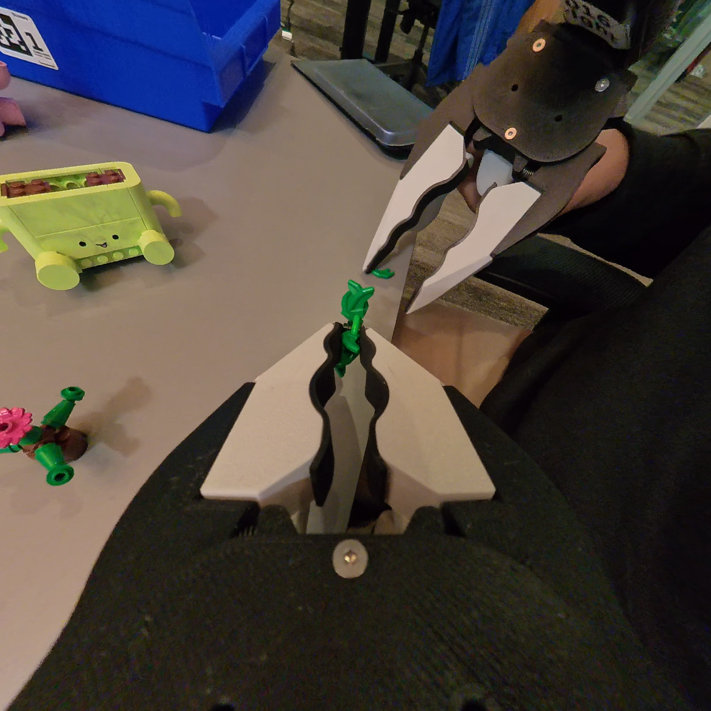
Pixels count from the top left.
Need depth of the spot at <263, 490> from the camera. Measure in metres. 0.064
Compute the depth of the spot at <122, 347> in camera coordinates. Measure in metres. 0.164
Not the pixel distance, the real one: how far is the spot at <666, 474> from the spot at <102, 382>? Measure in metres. 0.268
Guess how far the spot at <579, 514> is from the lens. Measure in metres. 0.139
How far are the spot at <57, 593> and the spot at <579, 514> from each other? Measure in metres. 0.222
